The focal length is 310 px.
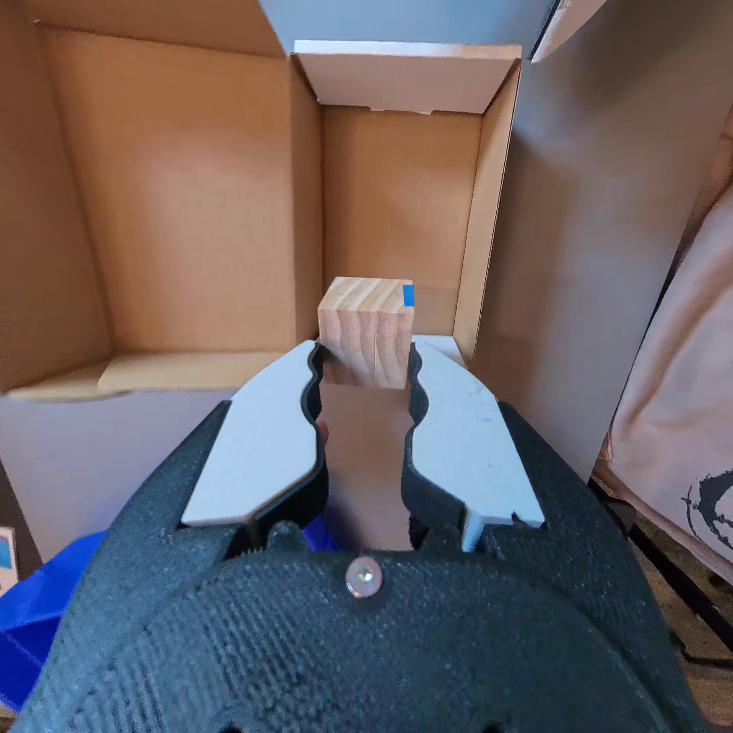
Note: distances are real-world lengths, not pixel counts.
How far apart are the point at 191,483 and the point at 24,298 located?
14.0 cm

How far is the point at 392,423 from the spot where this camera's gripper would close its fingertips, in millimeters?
138

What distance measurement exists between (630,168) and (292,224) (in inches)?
8.47

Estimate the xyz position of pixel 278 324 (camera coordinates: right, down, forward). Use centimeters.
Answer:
(-5.3, -2.5, 18.5)

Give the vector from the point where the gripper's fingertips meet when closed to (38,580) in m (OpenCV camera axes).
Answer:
(-0.292, 0.199, 0.129)

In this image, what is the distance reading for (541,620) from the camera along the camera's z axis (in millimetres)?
45

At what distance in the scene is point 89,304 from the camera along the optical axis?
0.525ft

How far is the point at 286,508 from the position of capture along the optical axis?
0.067 m

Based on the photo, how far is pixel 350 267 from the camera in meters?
0.224

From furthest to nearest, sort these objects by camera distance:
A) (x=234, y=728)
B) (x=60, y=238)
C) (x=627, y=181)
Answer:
(x=627, y=181) → (x=60, y=238) → (x=234, y=728)

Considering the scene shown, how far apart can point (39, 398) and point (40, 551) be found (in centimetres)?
36.2

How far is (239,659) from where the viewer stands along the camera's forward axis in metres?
0.041

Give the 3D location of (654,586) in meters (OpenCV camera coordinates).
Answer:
(1.222, 0.937, 1.306)

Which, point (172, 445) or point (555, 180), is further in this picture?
point (172, 445)

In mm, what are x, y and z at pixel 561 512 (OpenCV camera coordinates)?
(40, 30, 64)

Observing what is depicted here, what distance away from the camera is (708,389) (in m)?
0.209

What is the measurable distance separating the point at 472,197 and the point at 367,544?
1.059 ft

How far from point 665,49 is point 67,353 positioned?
36.5cm

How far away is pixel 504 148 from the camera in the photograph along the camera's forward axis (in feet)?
0.505

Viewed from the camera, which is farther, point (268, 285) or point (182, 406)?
point (182, 406)

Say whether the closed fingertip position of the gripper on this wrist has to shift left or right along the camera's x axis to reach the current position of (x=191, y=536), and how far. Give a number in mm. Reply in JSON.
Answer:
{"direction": "left", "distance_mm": 33}

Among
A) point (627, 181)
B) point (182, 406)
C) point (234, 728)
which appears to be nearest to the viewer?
point (234, 728)

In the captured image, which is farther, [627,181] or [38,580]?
[38,580]

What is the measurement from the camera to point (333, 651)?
0.138ft

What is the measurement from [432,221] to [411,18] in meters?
0.108

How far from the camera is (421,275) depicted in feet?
0.733

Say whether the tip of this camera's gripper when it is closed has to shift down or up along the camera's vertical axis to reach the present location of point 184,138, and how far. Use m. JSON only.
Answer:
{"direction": "up", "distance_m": 0.101}
